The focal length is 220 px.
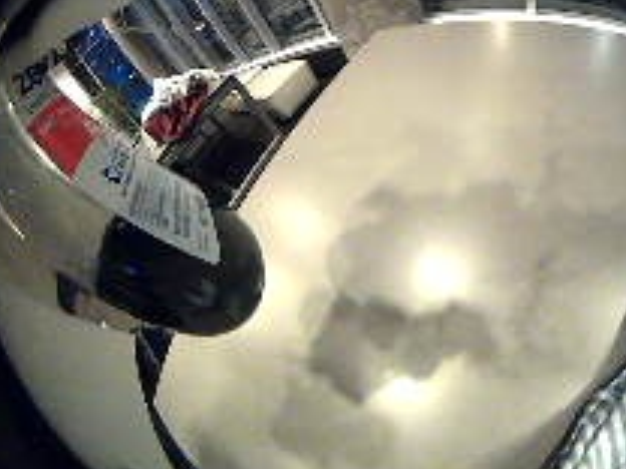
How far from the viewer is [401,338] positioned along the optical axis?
0.17 meters

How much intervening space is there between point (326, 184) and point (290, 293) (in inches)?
5.30

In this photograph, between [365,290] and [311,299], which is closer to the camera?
[365,290]

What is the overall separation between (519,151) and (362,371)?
255mm

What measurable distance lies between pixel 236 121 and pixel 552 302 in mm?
2734

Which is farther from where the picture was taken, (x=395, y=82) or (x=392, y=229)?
(x=395, y=82)

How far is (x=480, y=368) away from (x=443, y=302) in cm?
6.0

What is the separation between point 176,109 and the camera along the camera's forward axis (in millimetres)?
1020

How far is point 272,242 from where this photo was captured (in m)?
0.30

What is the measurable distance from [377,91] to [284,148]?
0.597ft

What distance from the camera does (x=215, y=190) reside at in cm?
171.7

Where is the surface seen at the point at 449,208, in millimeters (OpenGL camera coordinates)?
(124, 19, -184)

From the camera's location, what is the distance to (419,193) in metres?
0.21

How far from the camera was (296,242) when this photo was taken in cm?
27.4

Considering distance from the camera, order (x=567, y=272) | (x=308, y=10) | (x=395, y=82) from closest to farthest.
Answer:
(x=567, y=272) → (x=395, y=82) → (x=308, y=10)

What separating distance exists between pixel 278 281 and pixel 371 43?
513 millimetres

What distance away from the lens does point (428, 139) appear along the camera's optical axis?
22.0 cm

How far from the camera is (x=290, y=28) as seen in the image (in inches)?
84.15

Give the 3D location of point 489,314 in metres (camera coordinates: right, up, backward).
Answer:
(0.126, -0.070, -0.139)

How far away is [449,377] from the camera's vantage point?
14.1 centimetres

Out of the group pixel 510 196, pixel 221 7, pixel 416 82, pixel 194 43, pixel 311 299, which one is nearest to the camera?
pixel 510 196

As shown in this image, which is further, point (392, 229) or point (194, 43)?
point (194, 43)

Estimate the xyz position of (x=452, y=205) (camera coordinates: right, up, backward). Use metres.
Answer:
(0.128, 0.022, -0.183)
